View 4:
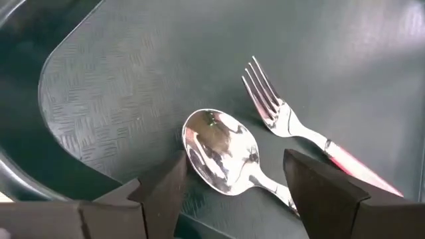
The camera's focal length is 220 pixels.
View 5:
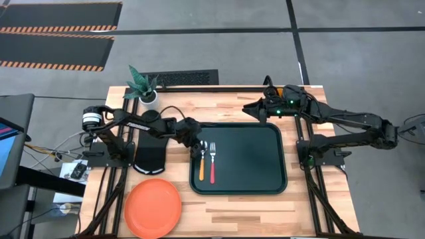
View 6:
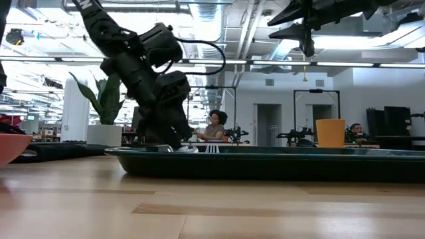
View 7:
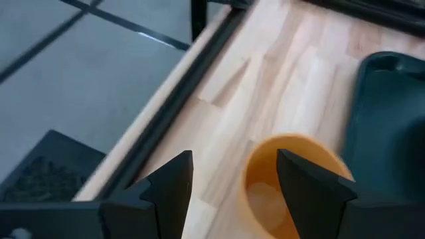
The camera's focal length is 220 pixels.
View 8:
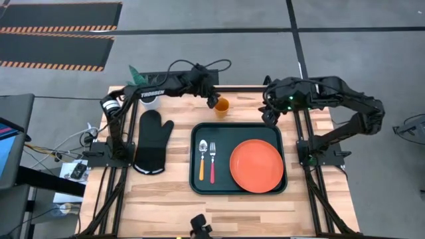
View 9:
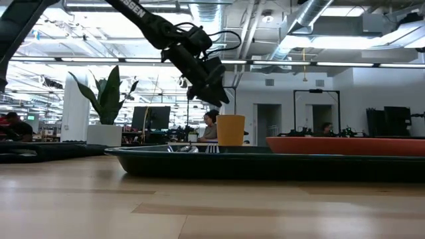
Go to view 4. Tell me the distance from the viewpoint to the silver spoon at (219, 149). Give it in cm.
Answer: 12.3 centimetres.
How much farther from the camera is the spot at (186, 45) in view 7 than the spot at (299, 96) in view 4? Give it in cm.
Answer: 133.0 centimetres.
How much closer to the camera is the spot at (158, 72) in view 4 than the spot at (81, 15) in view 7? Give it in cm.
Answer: 144.1 centimetres.
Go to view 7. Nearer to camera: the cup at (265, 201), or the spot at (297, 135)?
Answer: The spot at (297, 135).
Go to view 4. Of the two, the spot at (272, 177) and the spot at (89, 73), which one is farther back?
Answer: The spot at (272, 177).
